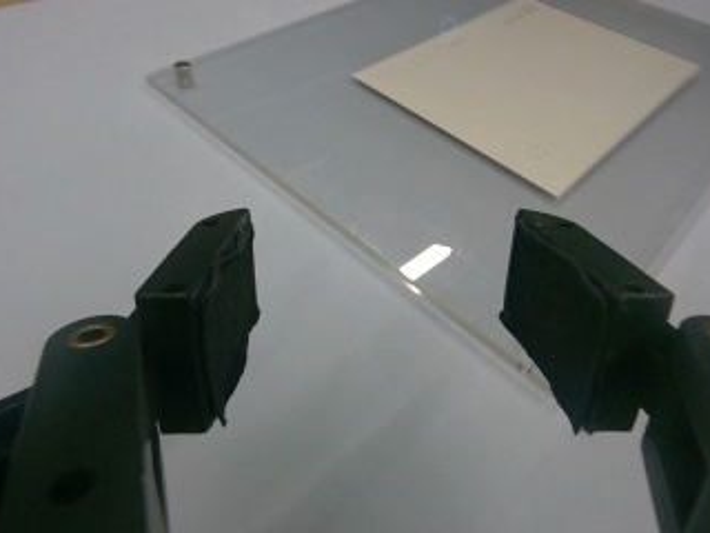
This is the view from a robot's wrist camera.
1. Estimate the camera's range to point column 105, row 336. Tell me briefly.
72 mm or so.
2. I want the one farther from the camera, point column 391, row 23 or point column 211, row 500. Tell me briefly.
The farther one is point column 391, row 23.
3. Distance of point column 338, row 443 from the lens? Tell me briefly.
142 mm.
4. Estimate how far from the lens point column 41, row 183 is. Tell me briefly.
Point column 41, row 183 sits about 202 mm away.
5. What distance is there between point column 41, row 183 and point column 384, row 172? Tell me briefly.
149 mm or so.
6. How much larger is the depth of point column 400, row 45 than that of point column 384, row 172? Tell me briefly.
That's about 84 mm.
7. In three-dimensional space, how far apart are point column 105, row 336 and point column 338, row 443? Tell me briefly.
88 mm or so.
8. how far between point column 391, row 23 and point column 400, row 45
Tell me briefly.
Close to 32 mm.
